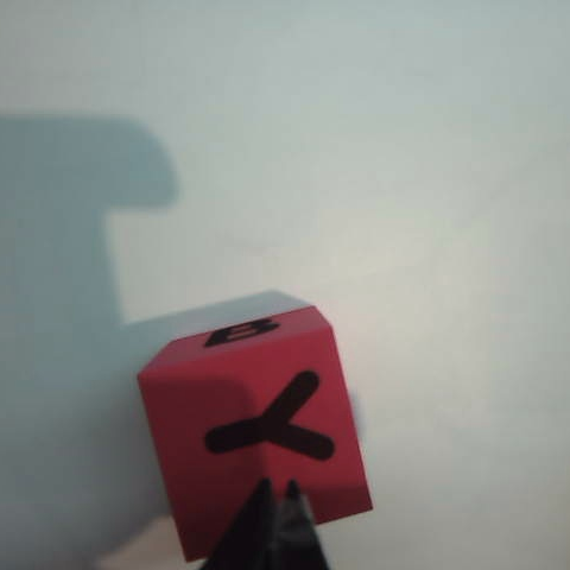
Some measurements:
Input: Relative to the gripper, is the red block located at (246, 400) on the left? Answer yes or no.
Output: yes
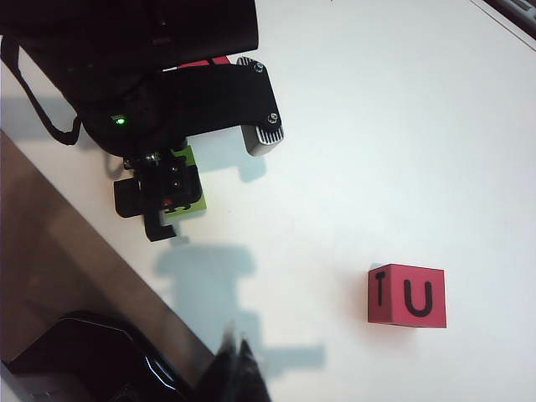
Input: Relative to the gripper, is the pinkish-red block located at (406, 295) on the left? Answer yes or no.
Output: no
